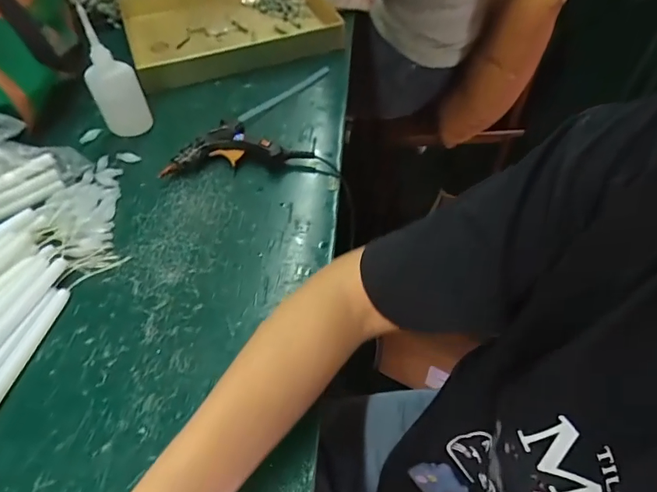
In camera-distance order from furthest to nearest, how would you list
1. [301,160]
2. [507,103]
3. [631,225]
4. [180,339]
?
[507,103], [301,160], [180,339], [631,225]

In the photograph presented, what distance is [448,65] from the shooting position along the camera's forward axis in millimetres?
1080

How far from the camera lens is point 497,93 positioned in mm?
1035

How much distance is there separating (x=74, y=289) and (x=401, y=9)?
2.706 feet

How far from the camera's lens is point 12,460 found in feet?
1.095

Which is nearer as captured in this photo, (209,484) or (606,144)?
(606,144)

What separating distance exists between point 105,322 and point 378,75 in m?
0.895

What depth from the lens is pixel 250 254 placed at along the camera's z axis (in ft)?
1.491

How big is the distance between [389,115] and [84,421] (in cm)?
104.9

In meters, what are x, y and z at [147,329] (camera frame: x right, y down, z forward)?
(-0.166, 0.077, 0.401)

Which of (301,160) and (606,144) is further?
(301,160)

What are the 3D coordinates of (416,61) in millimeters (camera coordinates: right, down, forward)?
(209, -439, 1041)

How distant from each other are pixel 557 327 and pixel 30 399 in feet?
1.315

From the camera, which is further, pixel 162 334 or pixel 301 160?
pixel 301 160

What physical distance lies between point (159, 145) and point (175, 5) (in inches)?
12.48

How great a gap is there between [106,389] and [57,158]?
291 millimetres

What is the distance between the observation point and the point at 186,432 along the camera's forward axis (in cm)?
26.0

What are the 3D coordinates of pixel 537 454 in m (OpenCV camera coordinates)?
(0.119, 0.119, 0.249)

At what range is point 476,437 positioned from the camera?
1.170 ft

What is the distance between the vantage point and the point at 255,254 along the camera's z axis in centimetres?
45.4

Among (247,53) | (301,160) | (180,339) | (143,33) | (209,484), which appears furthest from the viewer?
(143,33)

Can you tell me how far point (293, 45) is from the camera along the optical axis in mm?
666

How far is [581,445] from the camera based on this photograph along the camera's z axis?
0.227 m
